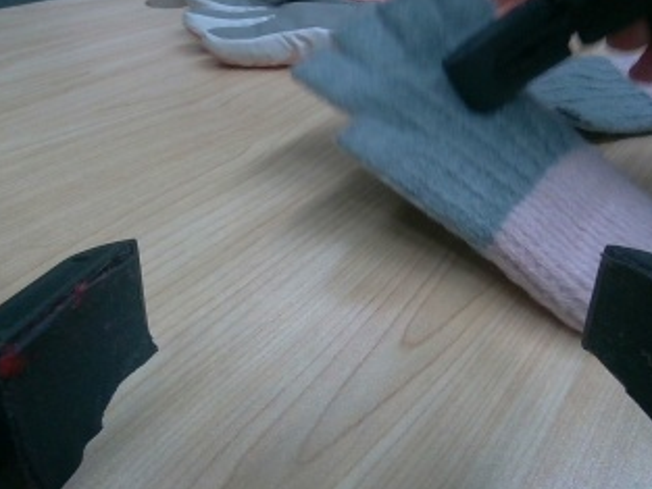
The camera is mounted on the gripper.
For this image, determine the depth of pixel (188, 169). 0.221 m.
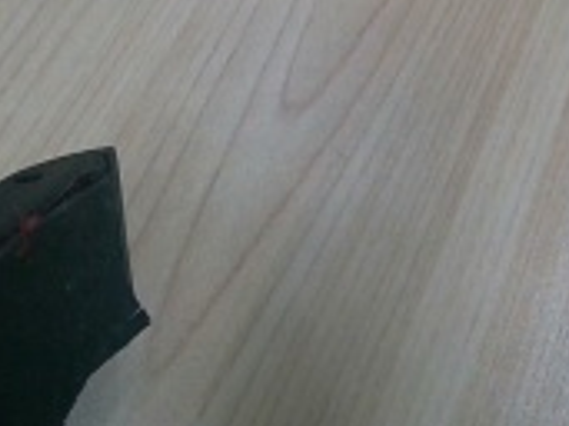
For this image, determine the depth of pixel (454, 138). 0.125 m.
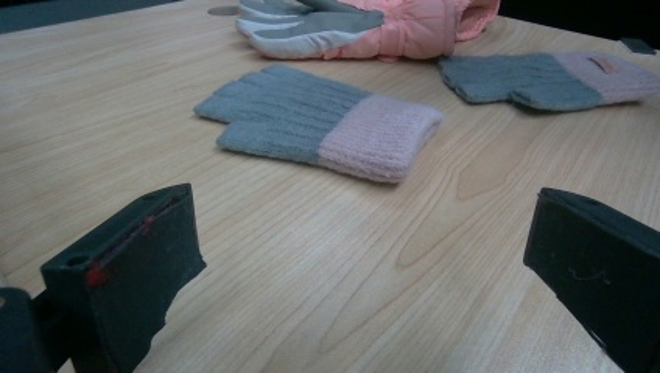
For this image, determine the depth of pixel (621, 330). 0.065 m.
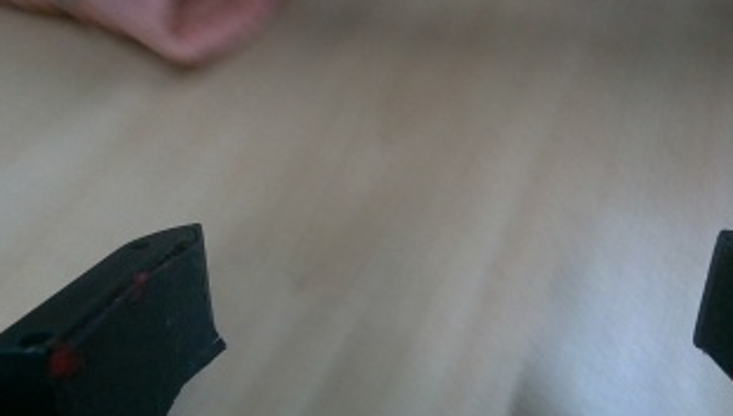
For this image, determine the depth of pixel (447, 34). 0.205 m.
